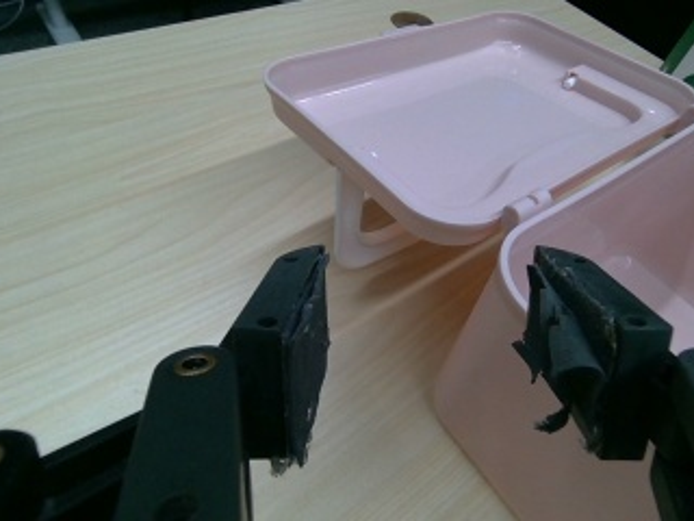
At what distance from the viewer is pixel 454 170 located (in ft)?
0.773

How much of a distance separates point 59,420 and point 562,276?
9.63 inches

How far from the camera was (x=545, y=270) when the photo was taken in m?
0.098

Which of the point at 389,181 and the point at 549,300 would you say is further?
the point at 389,181

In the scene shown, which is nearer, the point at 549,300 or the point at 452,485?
the point at 549,300

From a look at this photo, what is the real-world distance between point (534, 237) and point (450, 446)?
12.7cm

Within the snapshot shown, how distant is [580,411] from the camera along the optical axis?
0.255ft

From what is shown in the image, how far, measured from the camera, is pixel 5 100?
1.216ft

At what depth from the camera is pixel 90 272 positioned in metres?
0.289

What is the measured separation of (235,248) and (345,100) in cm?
11.6

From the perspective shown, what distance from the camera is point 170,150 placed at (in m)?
0.356

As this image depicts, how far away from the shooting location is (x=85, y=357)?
25.7cm

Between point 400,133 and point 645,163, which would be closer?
point 645,163

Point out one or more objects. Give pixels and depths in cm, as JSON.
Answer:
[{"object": "box wall", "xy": [484, 359], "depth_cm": 18.9}]

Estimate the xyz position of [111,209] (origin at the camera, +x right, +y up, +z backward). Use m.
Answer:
(-0.152, 0.033, -0.318)

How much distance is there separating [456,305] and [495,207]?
0.116 meters

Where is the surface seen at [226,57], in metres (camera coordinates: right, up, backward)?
(-0.108, 0.185, -0.437)

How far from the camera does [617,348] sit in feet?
0.230
